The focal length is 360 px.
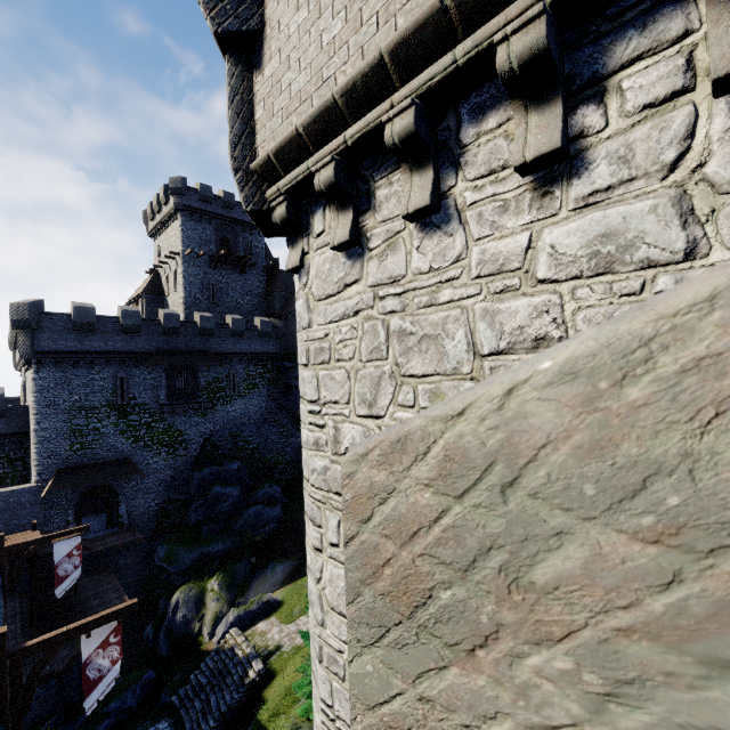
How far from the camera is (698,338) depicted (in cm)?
45

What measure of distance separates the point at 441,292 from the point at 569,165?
1.22 metres

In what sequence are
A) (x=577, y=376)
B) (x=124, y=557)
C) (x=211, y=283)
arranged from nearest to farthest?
(x=577, y=376)
(x=124, y=557)
(x=211, y=283)

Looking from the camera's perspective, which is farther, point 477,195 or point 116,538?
point 116,538

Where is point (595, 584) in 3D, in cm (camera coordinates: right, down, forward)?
(33, 32, 53)

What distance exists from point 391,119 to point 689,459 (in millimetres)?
3409

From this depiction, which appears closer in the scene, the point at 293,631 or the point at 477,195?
the point at 477,195

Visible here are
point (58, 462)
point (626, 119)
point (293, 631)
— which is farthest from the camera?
point (58, 462)

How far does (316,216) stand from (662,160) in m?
3.27

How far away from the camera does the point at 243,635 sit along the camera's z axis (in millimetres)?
21219

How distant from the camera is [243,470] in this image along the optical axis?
3447 cm

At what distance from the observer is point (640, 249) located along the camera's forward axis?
7.06 feet

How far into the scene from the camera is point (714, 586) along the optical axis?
44 cm

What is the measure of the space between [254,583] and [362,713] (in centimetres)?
3254

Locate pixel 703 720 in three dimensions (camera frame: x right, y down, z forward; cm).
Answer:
(41, 43, 45)

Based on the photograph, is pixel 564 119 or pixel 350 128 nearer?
pixel 564 119

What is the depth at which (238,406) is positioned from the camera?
36250 millimetres

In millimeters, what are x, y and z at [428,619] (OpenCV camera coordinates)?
(128, 516, 738)

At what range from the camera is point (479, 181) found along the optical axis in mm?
2867

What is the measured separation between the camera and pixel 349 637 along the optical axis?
911 millimetres

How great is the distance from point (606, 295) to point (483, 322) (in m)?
0.83

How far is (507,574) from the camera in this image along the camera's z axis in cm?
62

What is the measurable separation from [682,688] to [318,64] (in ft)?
15.7
